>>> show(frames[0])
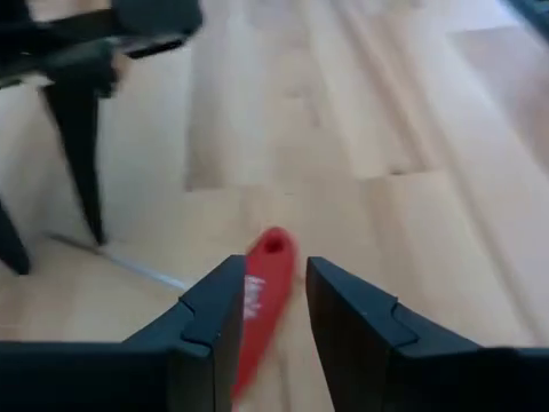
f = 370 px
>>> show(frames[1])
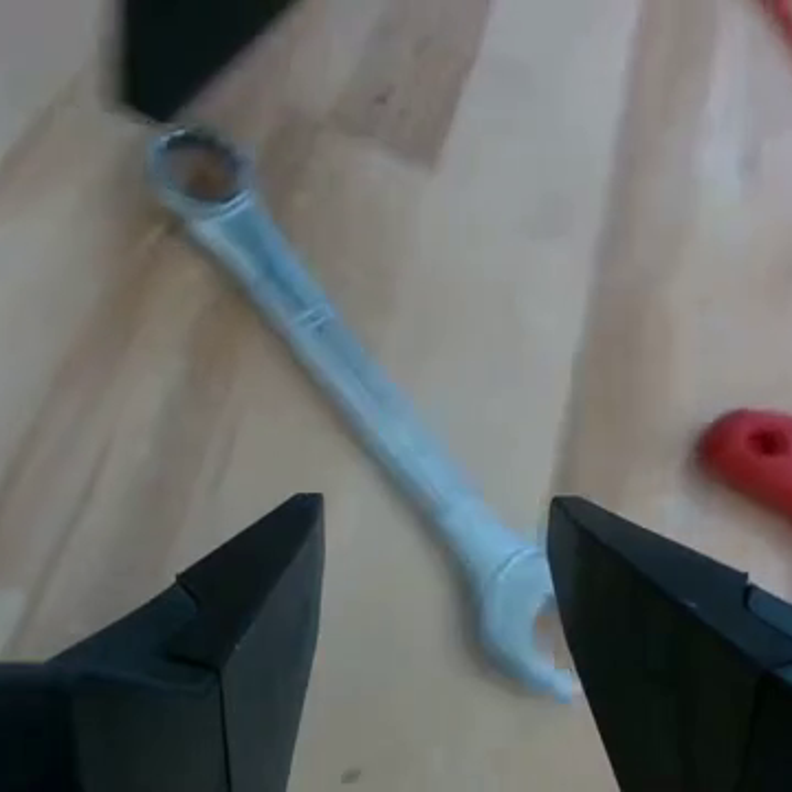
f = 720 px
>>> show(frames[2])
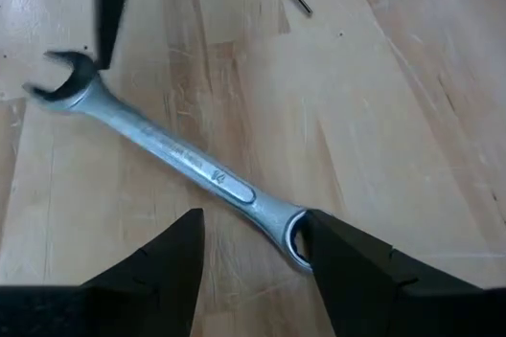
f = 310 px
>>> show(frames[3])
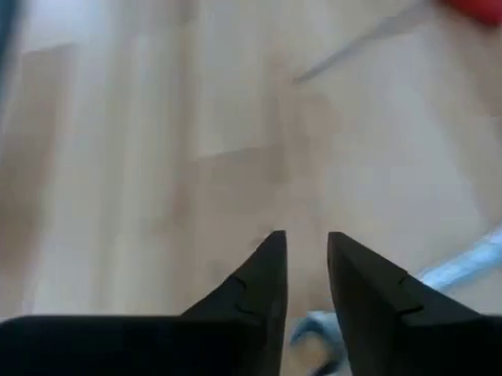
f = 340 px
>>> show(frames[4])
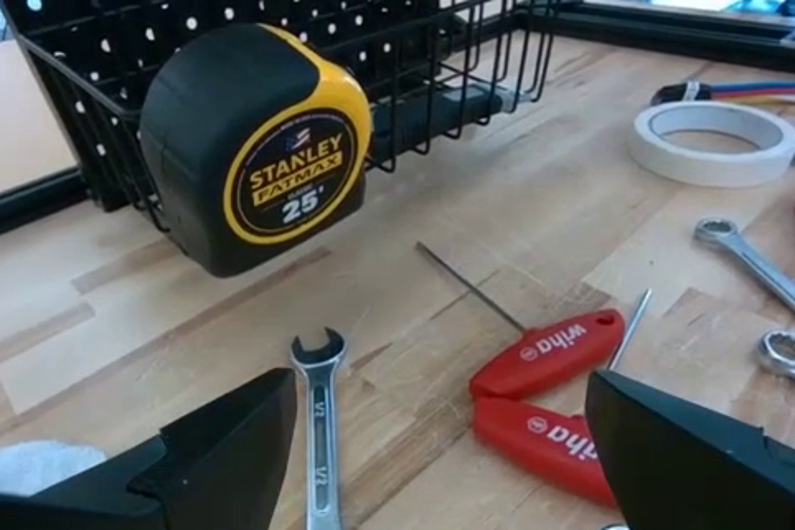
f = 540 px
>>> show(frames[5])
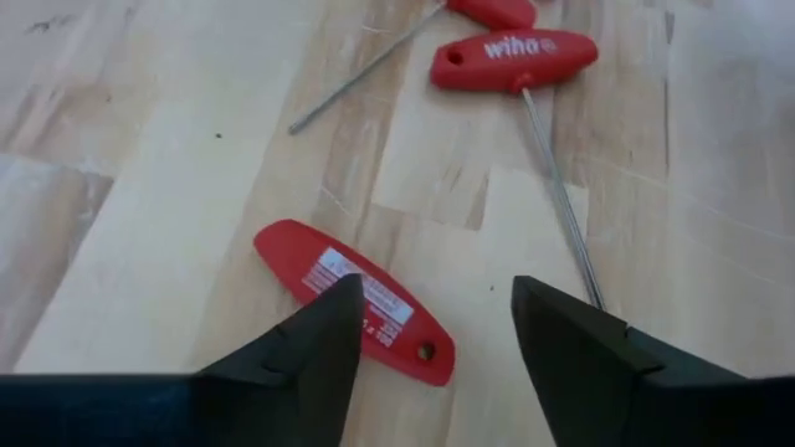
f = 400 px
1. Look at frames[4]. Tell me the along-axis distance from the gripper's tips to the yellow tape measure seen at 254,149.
~89 mm
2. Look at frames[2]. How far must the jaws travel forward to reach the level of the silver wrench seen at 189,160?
~14 mm
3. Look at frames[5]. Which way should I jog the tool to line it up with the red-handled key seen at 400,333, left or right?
Left
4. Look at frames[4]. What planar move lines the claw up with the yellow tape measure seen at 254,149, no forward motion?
Left 56 mm, up 42 mm
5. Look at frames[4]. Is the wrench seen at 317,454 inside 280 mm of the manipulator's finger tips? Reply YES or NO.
YES
